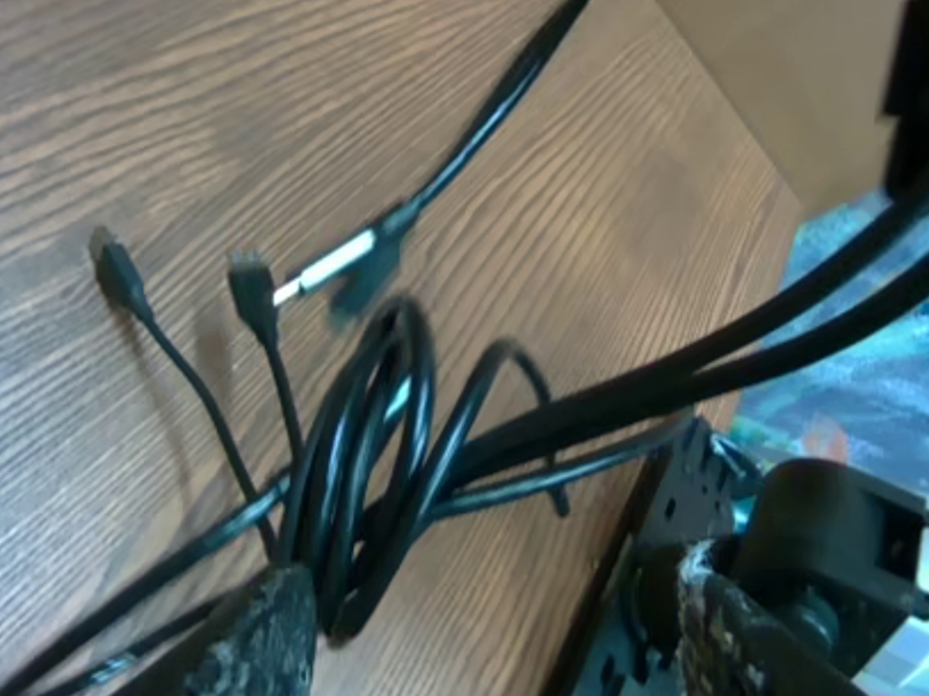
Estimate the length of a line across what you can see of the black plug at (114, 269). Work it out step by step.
Real span ≈ 4.3 cm
Opposite edges: (95, 231), (139, 319)
Span in the image = √((139 − 95)² + (319 − 231)²) = 98 px
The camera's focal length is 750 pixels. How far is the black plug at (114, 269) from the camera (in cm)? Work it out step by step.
Distance from the camera = focal length × real span / span in the image = 750 × 4.3 / 98 = 32.9 cm
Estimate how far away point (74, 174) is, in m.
0.317
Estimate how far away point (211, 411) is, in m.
0.319
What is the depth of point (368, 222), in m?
0.413
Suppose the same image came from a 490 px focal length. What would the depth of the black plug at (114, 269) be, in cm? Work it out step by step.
Distance from the camera = focal length × real span / span in the image = 490 × 4.3 / 98 = 21.5 cm
